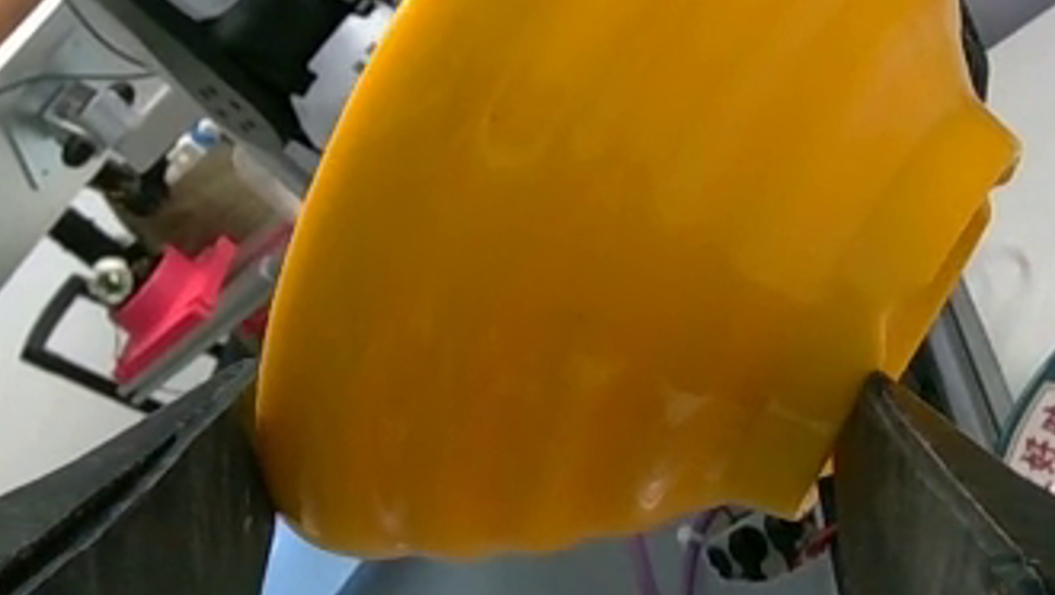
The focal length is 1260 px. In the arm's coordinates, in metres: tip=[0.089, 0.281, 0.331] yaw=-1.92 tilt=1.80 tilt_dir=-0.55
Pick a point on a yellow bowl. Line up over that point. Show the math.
Yellow bowl: pixel (656, 177)
Spot straight below the gripper: below the image
Error right in the image: about 0.033 m
Error up in the image: about -0.014 m (measured in the arm's xy plane; from this camera angle, the point appears above the landing spot)
Image right, in the arm's axes = (cos(yaw), sin(yaw)) = (cos(-1.92), sin(-1.92)) = (-0.342, -0.940)
Image up, in the arm's axes = (-sin(yaw), cos(yaw)) = (0.940, -0.342)
Move = error right * image right + error up * image up = 0.033 * (-0.342, -0.940) + (-0.014) * (0.940, -0.342) = (-0.024, -0.026) m
Target = tip + move = (0.089, 0.281) + (-0.024, -0.026) = (0.065, 0.255) m
Distance to move = sqrt((-0.024)^2 + (-0.026)^2) = 0.035 m
Lined up already (within 0.02 m)? 0.035 >= 0.02, so no
